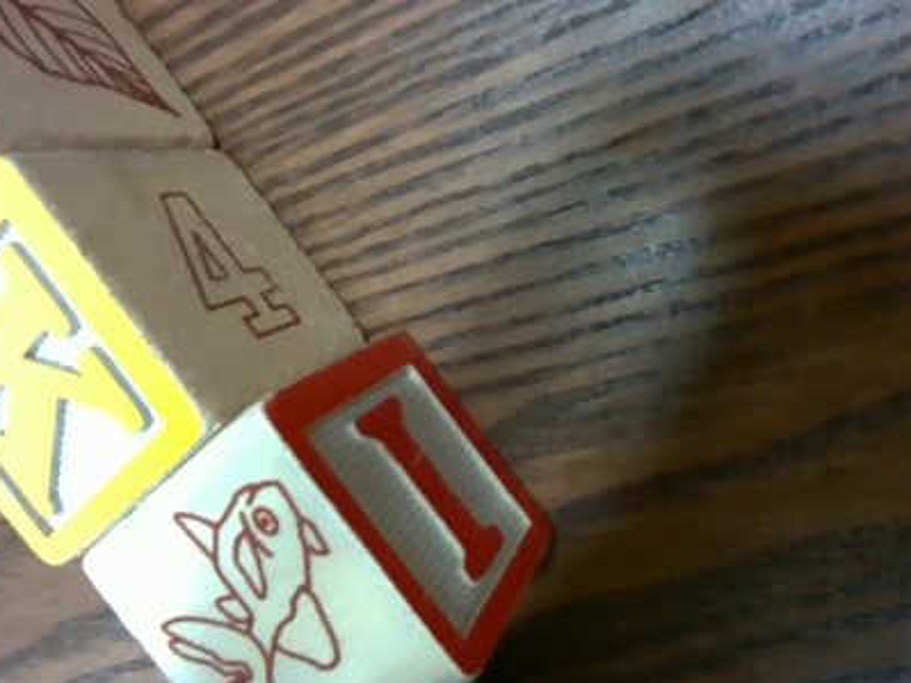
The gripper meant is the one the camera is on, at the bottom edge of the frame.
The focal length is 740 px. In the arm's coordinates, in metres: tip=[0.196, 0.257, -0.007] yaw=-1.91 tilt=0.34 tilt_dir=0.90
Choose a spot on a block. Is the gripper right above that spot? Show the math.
Block: at (311, 574)
Where the gripper would land: (466, 656)
Gap right in the picture ≈ -0.005 m
Gap up in the picture ≈ 0.028 m
Picture right, in the arm's axes = (cos(yaw), sin(yaw)) = (cos(-1.91), sin(-1.91)) = (-0.333, -0.943)
Picture up, in the arm's axes = (-sin(yaw), cos(yaw)) = (0.943, -0.333)
Move = gap right · picture right + gap up · picture up = -0.005 · (-0.333, -0.943) + 0.028 · (0.943, -0.333) = (0.028, -0.005) m
Target = tip + move = (0.196, 0.257) + (0.028, -0.005) = (0.224, 0.252) m
Length of the move = √(0.028² + (-0.005)²) = 0.028 m
Lined up (within 0.02 m)? 0.028 ≥ 0.02, so no
